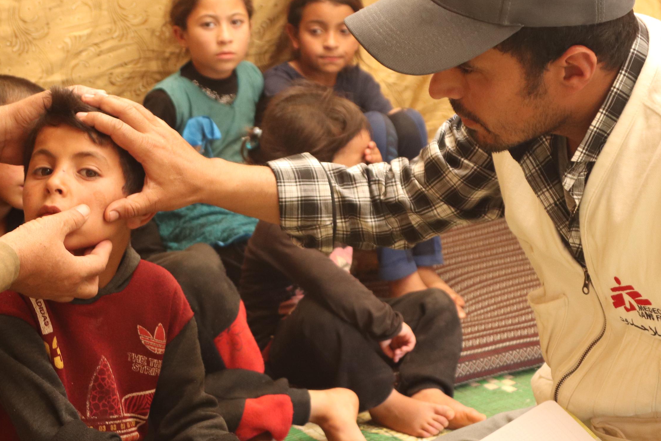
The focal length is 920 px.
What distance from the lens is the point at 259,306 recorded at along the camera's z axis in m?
2.09

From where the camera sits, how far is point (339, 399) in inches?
70.2

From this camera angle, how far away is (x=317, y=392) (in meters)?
1.79

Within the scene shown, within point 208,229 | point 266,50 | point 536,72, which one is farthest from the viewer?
point 266,50

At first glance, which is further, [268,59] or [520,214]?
[268,59]

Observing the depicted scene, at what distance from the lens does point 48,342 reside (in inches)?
49.0

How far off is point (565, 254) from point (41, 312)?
71 centimetres

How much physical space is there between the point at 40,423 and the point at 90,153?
14.6 inches

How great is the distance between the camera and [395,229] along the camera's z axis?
1.46m

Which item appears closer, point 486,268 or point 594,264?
point 594,264

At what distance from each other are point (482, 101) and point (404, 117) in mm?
1542

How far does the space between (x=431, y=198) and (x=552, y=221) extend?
0.26m

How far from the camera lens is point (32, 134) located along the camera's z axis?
1330 mm

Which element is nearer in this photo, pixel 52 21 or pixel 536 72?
pixel 536 72

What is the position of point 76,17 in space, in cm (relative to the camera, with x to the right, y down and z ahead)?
(-65, -52, 242)

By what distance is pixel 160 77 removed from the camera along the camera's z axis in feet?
8.53

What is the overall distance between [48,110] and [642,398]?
0.90 m

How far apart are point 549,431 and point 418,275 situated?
1188 millimetres

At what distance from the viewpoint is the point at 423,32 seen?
1.12 m

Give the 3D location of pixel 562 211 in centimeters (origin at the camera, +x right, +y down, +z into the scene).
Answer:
(31, -1, 121)

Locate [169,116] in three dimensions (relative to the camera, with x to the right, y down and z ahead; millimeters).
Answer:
(-414, -267, 2394)

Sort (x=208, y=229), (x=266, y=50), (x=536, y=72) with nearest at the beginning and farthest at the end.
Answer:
(x=536, y=72) → (x=208, y=229) → (x=266, y=50)

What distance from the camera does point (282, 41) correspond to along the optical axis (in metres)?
2.79
